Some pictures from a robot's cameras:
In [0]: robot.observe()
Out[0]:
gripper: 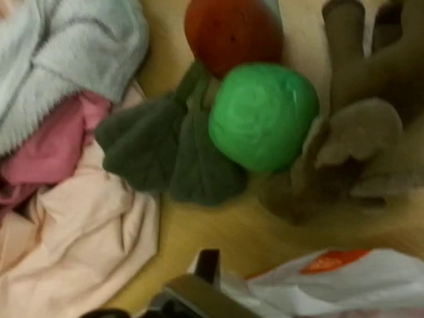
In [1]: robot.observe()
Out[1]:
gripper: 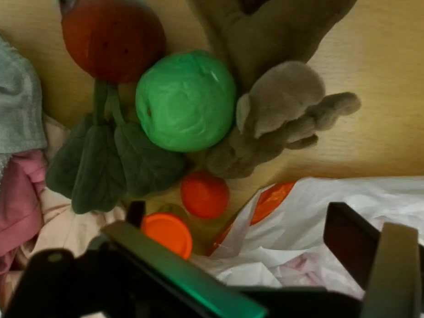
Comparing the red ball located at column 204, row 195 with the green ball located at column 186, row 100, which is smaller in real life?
The red ball.
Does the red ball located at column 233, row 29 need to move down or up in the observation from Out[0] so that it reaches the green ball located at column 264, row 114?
Down.
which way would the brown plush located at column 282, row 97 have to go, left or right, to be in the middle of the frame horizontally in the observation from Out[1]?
Left.
